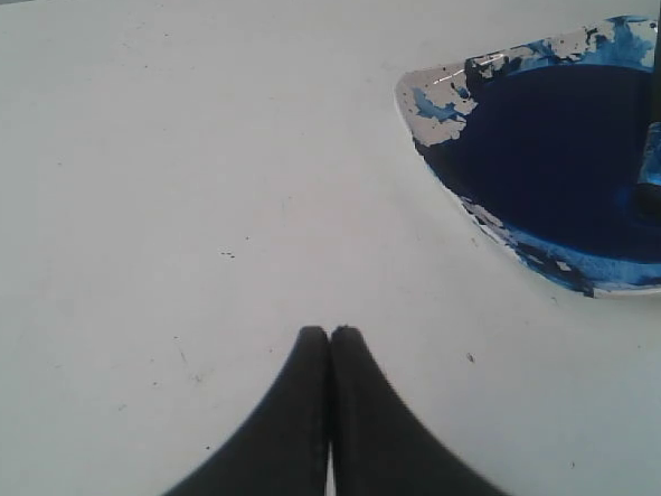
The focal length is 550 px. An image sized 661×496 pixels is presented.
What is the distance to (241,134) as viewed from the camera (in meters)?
0.404

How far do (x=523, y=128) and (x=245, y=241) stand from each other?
0.661 feet

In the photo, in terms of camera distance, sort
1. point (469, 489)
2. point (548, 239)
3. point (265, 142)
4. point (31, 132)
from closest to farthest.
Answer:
point (469, 489), point (548, 239), point (265, 142), point (31, 132)

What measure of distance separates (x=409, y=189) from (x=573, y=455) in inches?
6.90

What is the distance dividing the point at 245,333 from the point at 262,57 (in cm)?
29.7

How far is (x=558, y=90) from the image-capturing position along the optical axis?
398 millimetres

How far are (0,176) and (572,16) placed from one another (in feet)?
1.597

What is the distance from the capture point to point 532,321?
0.889 ft

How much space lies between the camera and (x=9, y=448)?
0.246 m

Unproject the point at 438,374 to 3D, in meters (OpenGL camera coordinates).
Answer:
(0.049, -0.057, -0.255)

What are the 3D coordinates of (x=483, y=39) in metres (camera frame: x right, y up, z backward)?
(0.132, 0.180, -0.472)

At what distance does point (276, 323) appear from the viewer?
0.924 feet

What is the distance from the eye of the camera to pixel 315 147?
0.386 meters

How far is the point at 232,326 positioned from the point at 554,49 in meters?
0.326

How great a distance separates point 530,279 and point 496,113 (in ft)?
0.476

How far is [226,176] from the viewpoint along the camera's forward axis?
37.1 centimetres

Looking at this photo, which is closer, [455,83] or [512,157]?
[512,157]

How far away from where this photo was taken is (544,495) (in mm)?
216

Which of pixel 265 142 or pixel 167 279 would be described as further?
pixel 265 142

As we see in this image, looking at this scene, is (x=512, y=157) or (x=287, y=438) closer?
(x=287, y=438)

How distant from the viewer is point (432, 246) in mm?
311

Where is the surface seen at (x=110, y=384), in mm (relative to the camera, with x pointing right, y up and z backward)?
(-104, -64, -265)

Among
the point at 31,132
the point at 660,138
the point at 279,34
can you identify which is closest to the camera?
the point at 660,138
